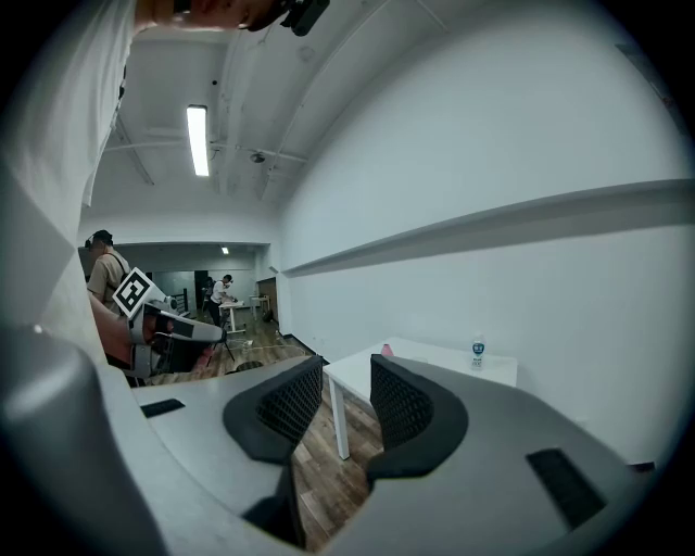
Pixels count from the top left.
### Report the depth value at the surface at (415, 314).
107.5 centimeters

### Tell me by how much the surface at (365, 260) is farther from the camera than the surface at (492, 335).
84.5 centimeters

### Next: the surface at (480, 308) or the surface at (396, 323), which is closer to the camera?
The surface at (480, 308)

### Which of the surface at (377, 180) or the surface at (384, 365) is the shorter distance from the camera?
The surface at (384, 365)

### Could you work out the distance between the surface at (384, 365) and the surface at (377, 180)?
131.2 centimeters

